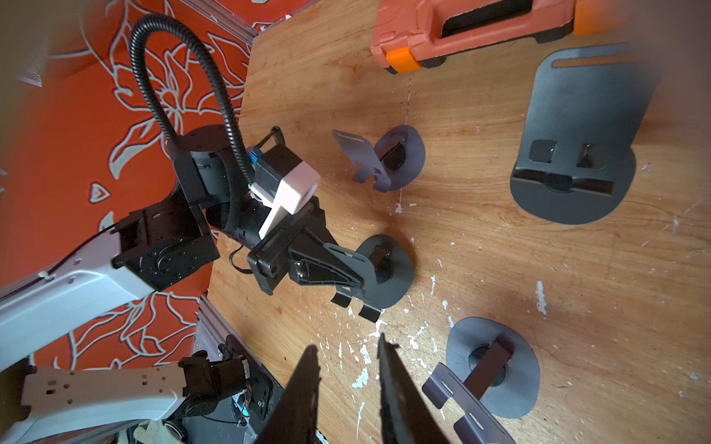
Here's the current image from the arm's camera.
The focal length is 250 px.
What's the camera's distance to the spot at pixel (x=104, y=420)?
about 0.356m
Check whether the distance from the camera to the spot at pixel (x=503, y=261) exceeds 0.6m.
nope
Find the depth of the spot at pixel (x=241, y=17).
about 0.678m
Tell which is farther away: the spot at pixel (x=361, y=121) or the spot at pixel (x=133, y=247).
the spot at pixel (x=361, y=121)
How much distance separates the camera from the spot at pixel (x=69, y=276)?
about 0.228m
Is the spot at pixel (x=180, y=53) less than 0.39m out from the lens?
nope
Straight-line distance, the spot at pixel (x=104, y=420) to the spot at pixel (x=69, y=276)?
about 0.271m
